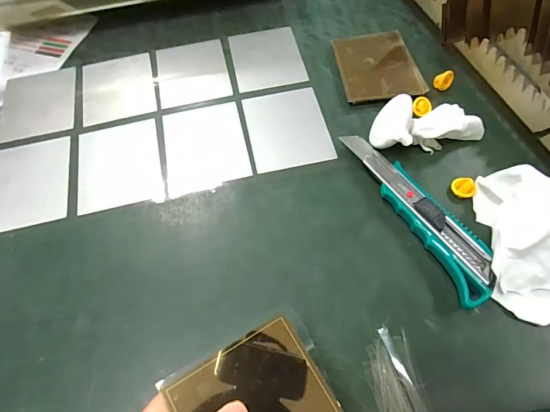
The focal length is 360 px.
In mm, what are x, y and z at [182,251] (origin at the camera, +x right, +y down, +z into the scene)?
(-78, 39, 302)

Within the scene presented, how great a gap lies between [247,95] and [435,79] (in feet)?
0.661

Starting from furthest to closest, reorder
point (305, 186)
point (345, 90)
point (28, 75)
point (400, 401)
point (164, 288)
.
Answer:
point (28, 75)
point (345, 90)
point (305, 186)
point (164, 288)
point (400, 401)

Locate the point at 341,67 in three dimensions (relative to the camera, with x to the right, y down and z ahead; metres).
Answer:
(0.073, -0.153, 0.393)

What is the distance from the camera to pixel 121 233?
0.311 meters

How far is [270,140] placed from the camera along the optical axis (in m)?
0.361

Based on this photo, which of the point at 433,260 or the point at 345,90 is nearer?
the point at 433,260

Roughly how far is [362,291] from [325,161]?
129mm

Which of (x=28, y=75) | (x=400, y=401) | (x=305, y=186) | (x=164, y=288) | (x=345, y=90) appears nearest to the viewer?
(x=400, y=401)

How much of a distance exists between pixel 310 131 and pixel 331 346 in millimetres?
206

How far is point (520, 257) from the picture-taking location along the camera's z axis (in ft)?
0.863

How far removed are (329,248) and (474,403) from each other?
0.146m

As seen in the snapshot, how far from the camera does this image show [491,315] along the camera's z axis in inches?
10.59

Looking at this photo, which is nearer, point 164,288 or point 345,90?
point 164,288

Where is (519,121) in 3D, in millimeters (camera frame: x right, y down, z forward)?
(231, -80, 336)

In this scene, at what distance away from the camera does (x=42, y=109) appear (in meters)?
0.399

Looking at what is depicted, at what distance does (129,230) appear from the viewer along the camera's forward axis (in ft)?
1.025

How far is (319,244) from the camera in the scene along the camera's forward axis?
305 mm

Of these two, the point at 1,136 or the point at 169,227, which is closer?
the point at 169,227

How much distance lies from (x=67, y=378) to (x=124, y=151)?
0.231 metres

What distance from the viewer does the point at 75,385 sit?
260 millimetres

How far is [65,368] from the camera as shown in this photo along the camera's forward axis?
265 millimetres

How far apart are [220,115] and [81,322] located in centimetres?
23.4
